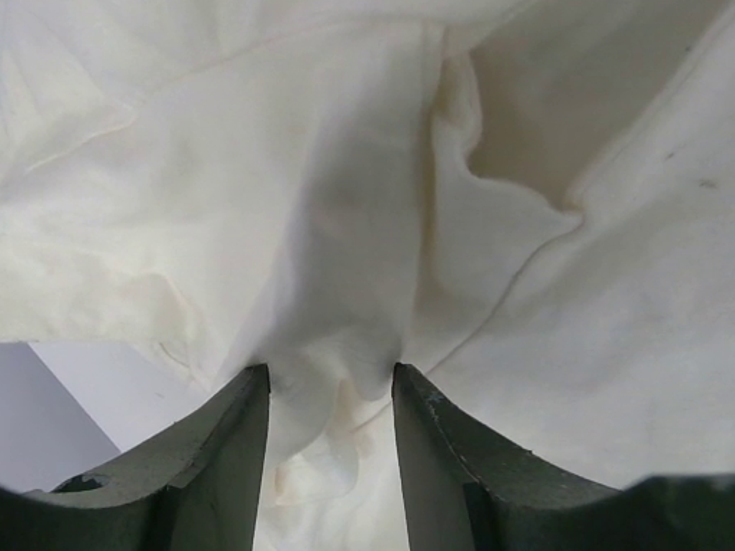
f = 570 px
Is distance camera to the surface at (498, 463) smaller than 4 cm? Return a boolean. false
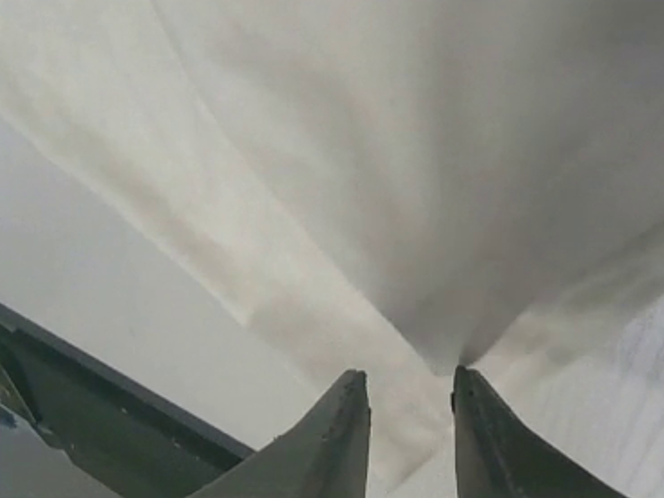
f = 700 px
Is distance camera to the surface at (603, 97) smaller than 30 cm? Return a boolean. true
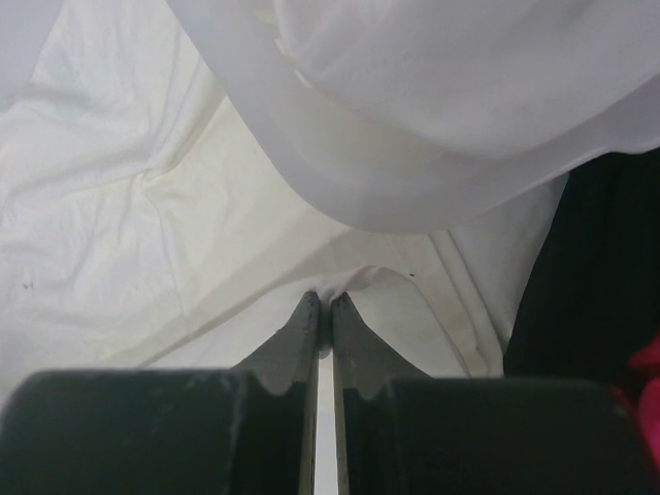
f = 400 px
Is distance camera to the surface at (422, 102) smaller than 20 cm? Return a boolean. true
